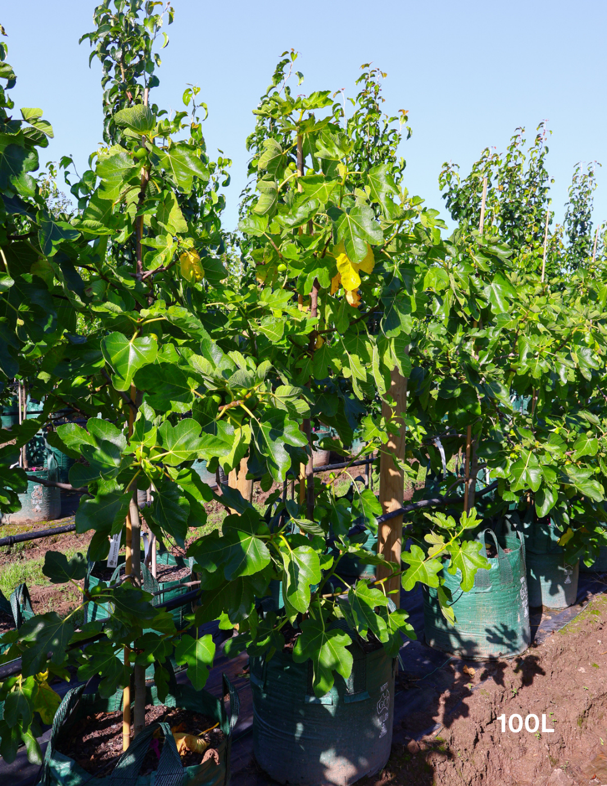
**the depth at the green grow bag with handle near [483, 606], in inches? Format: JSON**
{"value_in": 124.7}

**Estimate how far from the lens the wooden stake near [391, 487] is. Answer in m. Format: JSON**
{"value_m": 2.733}

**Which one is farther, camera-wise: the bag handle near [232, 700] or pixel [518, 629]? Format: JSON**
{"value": "pixel [518, 629]"}

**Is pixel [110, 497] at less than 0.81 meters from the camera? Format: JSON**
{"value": false}

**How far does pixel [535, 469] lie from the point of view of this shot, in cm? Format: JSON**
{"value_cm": 280.8}

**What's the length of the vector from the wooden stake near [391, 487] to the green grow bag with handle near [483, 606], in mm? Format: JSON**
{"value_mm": 795}

